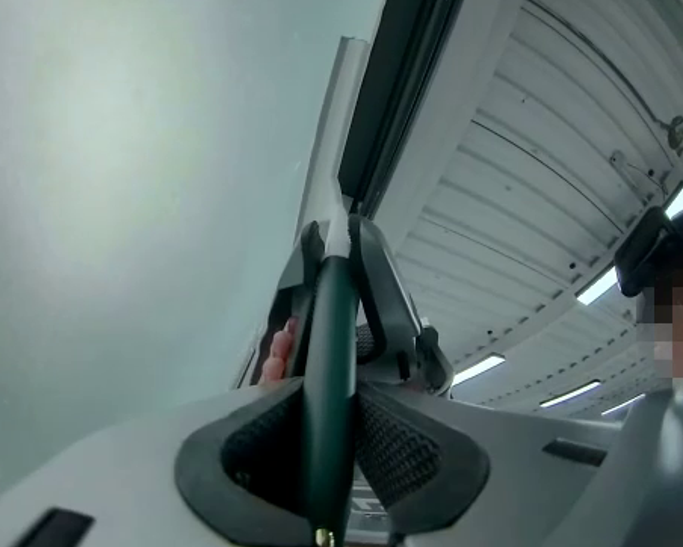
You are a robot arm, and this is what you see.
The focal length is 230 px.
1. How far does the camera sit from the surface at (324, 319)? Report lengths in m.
The depth is 0.11 metres.
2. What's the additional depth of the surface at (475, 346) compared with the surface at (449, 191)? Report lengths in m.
Around 1.19 metres, I think.
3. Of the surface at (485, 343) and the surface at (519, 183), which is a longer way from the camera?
The surface at (485, 343) is the more distant one.
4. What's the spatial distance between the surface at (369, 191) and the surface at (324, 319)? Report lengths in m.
Approximately 0.38 metres.
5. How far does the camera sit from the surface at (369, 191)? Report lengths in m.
Depth: 0.44 metres.
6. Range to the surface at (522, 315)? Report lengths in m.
Close to 2.05 metres.
